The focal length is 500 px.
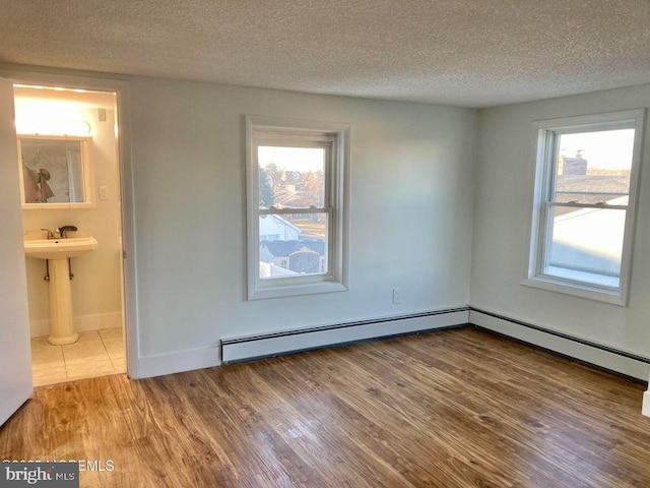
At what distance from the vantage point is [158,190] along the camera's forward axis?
134 inches

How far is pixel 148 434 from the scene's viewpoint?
108 inches

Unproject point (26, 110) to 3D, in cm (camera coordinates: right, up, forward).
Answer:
(-249, 112, 415)

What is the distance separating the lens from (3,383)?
9.08 ft

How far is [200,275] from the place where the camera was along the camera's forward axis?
11.9 feet

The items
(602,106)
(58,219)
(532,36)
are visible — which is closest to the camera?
(532,36)

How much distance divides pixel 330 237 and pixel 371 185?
558mm

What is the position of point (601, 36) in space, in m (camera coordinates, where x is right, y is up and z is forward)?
(1.26, 0.95, 2.27)

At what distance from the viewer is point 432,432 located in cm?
278

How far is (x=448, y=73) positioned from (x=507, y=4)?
1216 millimetres

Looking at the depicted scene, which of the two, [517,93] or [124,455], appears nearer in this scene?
[124,455]

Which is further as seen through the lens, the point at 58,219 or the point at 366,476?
the point at 58,219

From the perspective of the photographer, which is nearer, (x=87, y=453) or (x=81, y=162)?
(x=87, y=453)

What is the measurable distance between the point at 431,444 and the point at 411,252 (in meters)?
2.12

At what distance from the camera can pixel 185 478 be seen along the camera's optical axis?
7.65 ft

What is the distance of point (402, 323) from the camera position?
452cm

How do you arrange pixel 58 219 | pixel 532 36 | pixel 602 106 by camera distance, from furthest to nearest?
pixel 58 219 > pixel 602 106 > pixel 532 36

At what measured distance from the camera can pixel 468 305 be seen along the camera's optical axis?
4863mm

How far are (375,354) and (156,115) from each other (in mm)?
2440

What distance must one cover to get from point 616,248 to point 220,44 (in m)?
3.13

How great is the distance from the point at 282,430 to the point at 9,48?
2.50 metres

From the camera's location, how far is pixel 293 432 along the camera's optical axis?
2.77 metres

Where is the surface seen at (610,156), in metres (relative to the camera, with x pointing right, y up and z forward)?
(2.14, 0.66, 3.71)
